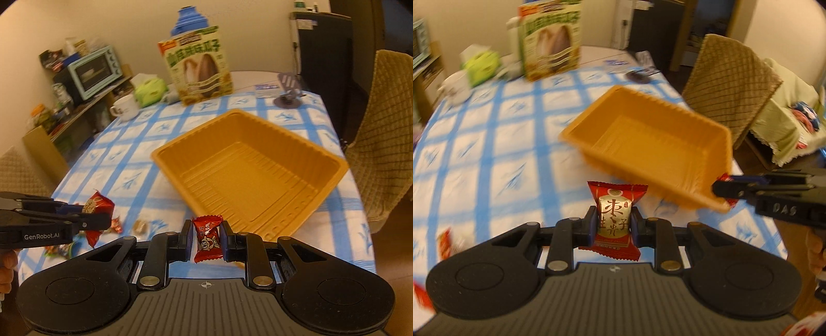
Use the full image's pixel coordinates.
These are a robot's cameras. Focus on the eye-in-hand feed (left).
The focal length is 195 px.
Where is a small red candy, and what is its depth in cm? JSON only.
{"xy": [208, 238], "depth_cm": 12.7}
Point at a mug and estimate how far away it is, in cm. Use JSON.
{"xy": [125, 107], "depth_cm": 64.3}
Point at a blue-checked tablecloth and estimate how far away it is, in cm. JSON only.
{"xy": [134, 155], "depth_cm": 49.2}
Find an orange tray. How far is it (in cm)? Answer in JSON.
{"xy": [261, 165], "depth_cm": 35.5}
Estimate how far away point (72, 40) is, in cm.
97.1
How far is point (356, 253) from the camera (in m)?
0.20
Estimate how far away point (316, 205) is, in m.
0.20
